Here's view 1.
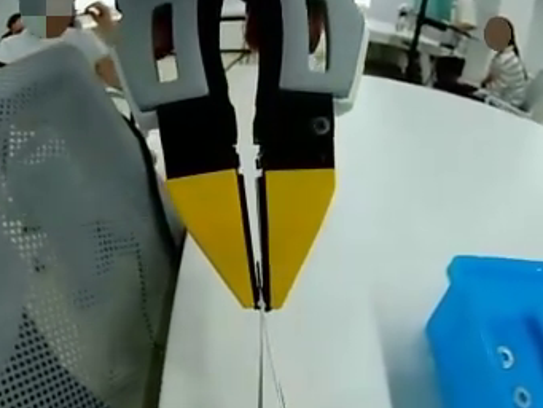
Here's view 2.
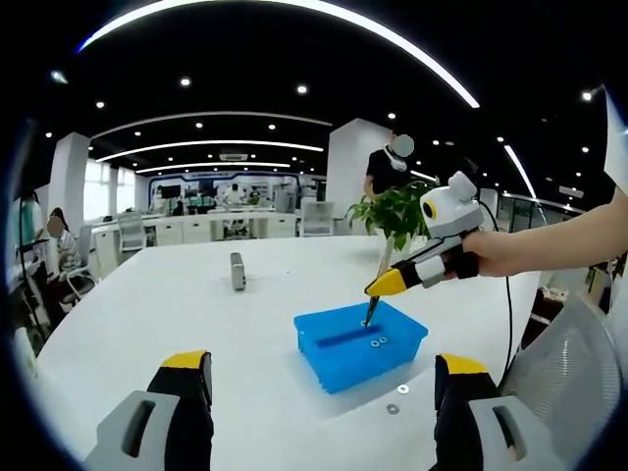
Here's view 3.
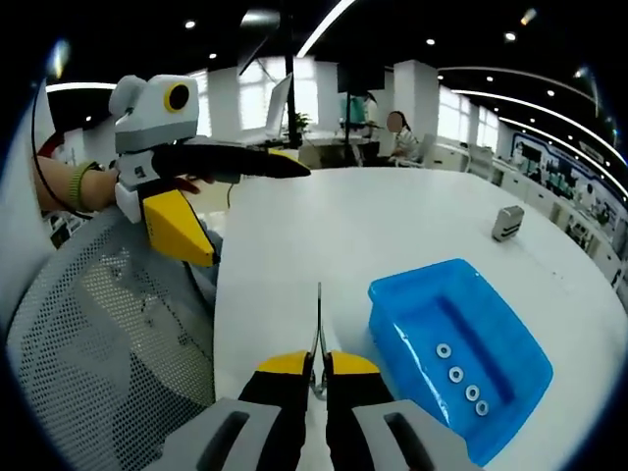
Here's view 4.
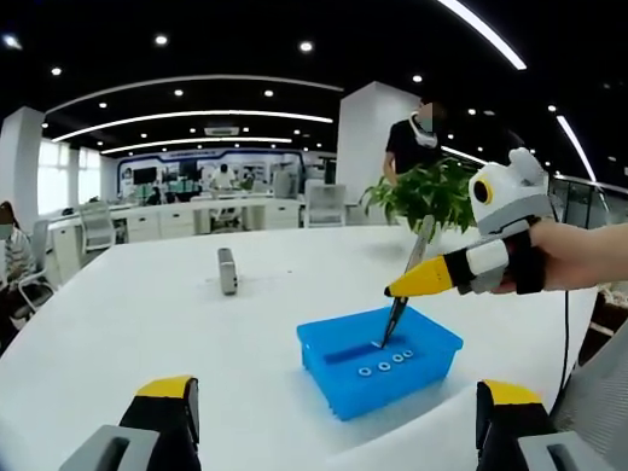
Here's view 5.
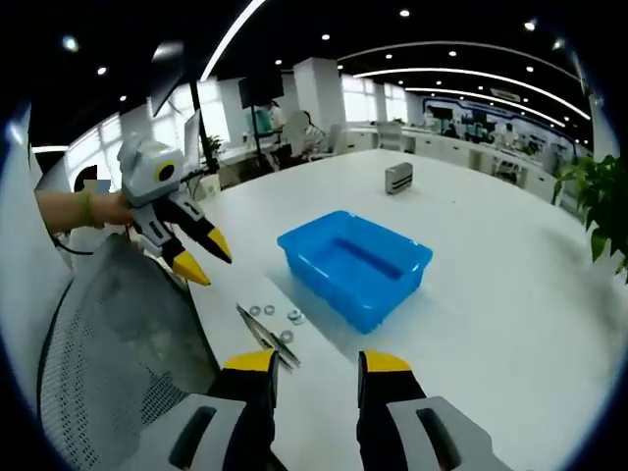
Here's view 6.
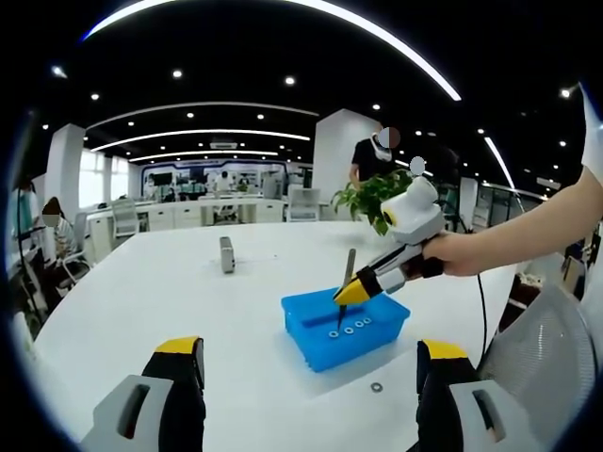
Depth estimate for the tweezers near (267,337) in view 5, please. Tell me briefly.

About 21.0 centimeters from the camera.

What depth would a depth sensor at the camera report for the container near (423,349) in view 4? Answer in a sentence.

The container near (423,349) in view 4 sits about 29.3 centimeters away.

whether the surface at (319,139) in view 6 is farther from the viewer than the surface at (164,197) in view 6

no

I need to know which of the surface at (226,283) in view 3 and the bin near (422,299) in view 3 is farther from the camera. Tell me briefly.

The surface at (226,283) in view 3.

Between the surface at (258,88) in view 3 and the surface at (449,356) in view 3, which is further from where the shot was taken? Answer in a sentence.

The more distant is the surface at (258,88) in view 3.

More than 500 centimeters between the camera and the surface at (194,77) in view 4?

no

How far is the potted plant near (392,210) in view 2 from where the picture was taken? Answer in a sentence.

The depth is 71.1 centimeters.

